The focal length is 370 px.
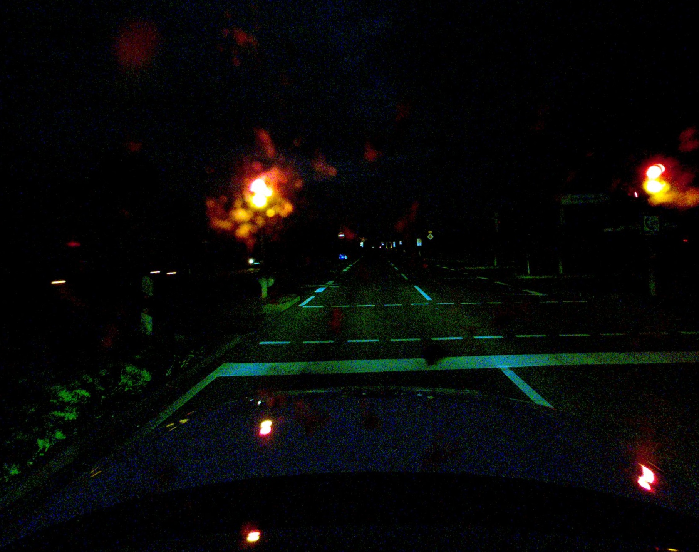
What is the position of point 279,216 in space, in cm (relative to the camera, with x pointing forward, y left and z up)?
(1103, 208, 173)

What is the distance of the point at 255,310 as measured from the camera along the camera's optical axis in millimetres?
9299

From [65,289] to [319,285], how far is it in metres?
8.43

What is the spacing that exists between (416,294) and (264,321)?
5440mm

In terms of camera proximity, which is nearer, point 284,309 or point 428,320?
point 428,320

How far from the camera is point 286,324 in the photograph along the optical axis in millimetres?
7671

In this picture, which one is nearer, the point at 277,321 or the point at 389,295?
the point at 277,321

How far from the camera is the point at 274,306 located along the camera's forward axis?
974 centimetres

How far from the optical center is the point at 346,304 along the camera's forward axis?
397 inches

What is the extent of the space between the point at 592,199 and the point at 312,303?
14605 mm

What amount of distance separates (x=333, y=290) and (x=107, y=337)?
31.6ft

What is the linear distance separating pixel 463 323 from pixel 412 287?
658 cm

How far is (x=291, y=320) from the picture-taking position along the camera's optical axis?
803cm

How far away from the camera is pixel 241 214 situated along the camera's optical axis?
412 inches

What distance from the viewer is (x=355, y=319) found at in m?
8.05

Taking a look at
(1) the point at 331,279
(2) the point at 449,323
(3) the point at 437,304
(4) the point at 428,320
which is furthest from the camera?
(1) the point at 331,279

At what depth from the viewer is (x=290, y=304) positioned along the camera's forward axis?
10.1 meters

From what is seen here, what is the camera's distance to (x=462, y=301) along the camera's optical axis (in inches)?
399

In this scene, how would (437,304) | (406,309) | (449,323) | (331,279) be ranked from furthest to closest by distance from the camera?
(331,279) → (437,304) → (406,309) → (449,323)

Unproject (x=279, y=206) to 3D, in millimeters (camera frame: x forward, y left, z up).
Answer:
(10983, 2073, 2031)

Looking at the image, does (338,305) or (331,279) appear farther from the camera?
(331,279)

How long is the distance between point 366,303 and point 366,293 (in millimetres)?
2503

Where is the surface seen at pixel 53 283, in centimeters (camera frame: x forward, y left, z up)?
(1204, 916, -22)
